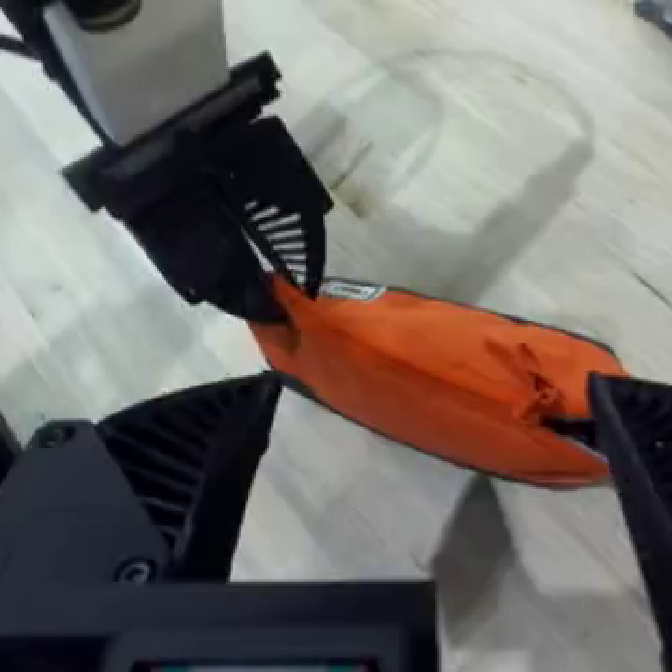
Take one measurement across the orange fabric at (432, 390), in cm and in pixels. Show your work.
Real size ≈ 8.0 cm
Endpoints: (417, 446), (455, 305)
Apparent size = √((455 - 417)² + (446 - 305)²) = 146 px
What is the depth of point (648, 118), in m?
0.436
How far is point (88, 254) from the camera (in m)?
0.526
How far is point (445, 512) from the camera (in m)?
0.397
